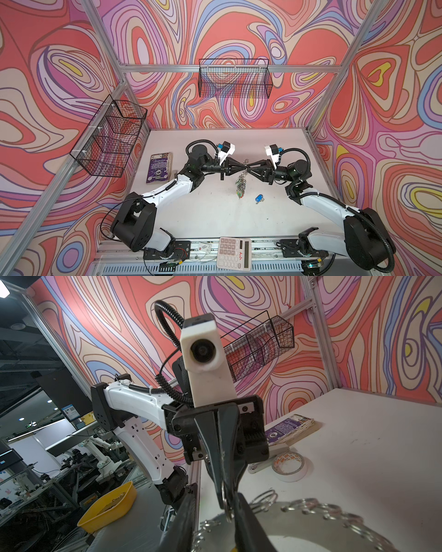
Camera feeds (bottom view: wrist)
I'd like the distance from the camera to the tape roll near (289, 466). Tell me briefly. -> The depth is 45 cm.
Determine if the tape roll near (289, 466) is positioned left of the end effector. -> no
